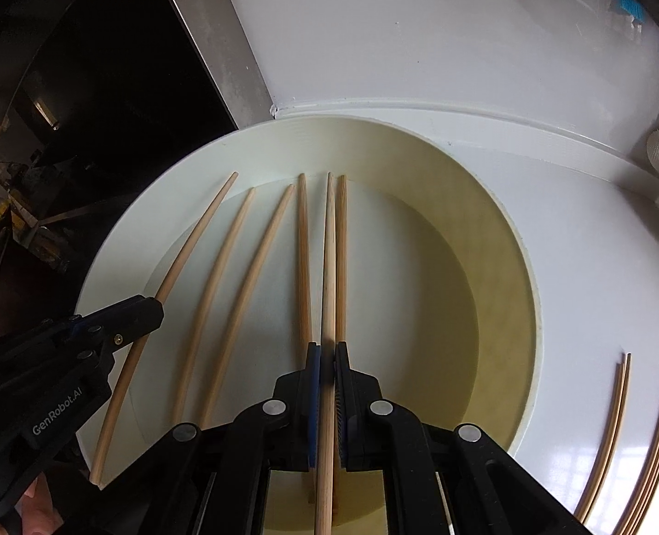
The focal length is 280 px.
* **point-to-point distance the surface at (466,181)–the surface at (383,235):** 70 mm
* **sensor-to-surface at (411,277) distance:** 170 mm
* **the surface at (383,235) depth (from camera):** 189 mm
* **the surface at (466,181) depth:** 134 mm
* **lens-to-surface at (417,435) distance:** 61 mm
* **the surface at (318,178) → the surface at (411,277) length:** 114 mm
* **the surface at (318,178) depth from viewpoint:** 225 mm
